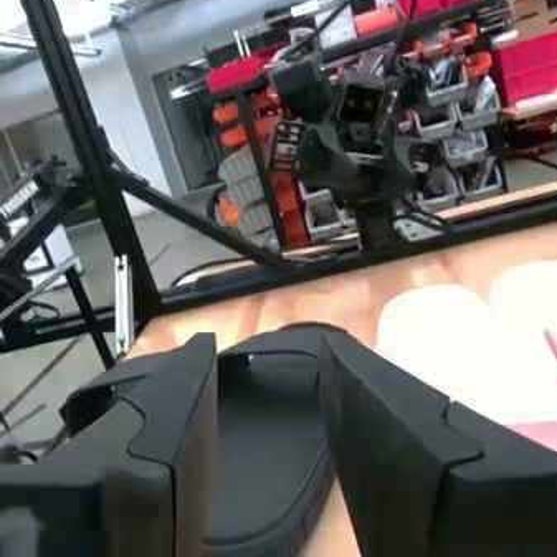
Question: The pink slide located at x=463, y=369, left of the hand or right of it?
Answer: It's right for the pink slide located at x=463, y=369.

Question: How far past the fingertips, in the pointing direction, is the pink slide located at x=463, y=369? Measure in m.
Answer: Around 0.137 m to go.

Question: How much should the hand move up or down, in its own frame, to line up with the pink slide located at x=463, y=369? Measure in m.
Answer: You need 0.089 m down.

